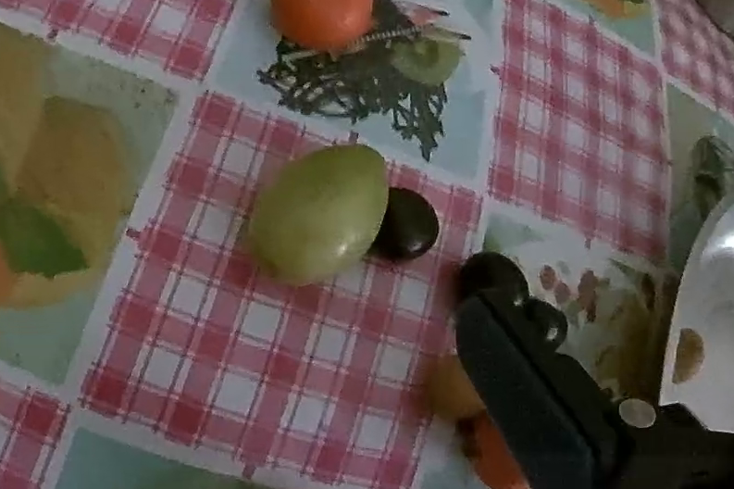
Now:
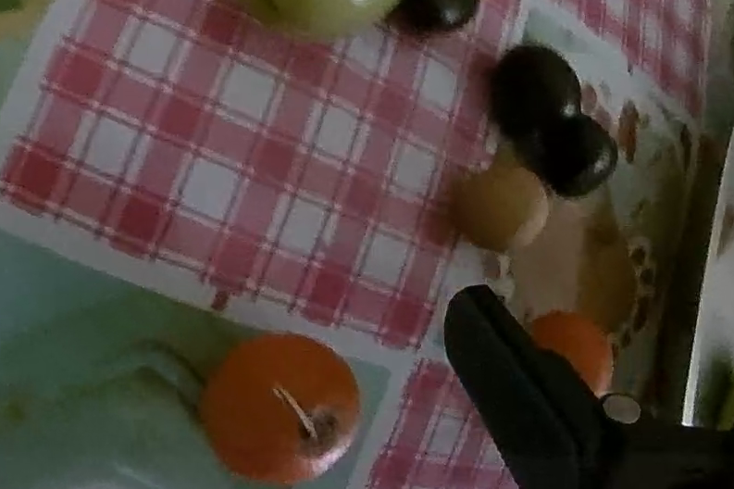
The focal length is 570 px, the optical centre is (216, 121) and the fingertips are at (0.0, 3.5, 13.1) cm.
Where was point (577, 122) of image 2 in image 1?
[529, 307]
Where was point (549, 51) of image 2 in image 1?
[501, 256]
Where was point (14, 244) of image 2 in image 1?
[93, 438]
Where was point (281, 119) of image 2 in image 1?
[288, 339]
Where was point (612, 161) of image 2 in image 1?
[561, 330]
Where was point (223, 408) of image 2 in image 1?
out of view
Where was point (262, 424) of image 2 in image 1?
out of view
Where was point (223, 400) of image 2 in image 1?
out of view
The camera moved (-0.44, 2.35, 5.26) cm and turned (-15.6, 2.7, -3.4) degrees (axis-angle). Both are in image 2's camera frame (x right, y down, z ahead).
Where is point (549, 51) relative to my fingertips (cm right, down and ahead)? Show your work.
Same point in image 1: (501, 256)
Lens distortion: too large to triangulate
Depth ~ 14.4 cm
Right of the camera ~ 9.7 cm
Down from the camera ~ -2.0 cm
Offset = (right, down, depth) - fingertips = (9.7, -2.0, 14.4) - (0.0, 3.5, 13.1) = (9.7, -5.5, 1.3) cm
Between the fingers? no
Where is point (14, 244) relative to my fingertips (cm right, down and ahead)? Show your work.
Same point in image 1: (93, 438)
Lens distortion: too large to triangulate
Depth ~ 12.7 cm
Right of the camera ~ -4.8 cm
Down from the camera ~ 2.9 cm
Offset = (right, down, depth) - fingertips = (-4.8, 2.9, 12.7) - (0.0, 3.5, 13.1) = (-4.8, -0.6, -0.4) cm
Between the fingers? maybe
